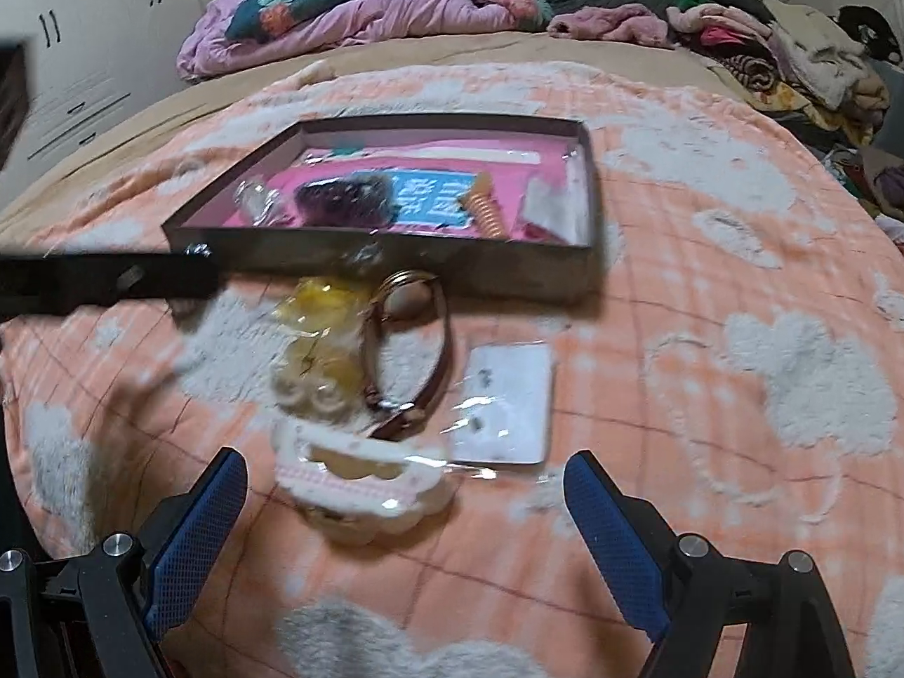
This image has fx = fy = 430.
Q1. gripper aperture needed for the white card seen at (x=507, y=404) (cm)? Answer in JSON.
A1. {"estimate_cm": 4.0}

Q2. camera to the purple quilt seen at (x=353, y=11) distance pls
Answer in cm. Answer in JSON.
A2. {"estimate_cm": 122.2}

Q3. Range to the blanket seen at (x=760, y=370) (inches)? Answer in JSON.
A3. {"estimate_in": 6.8}

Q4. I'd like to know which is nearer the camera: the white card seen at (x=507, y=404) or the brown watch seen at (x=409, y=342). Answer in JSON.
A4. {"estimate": "white card"}

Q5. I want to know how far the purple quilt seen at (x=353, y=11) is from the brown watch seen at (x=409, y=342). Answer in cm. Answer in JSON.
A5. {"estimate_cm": 156.4}

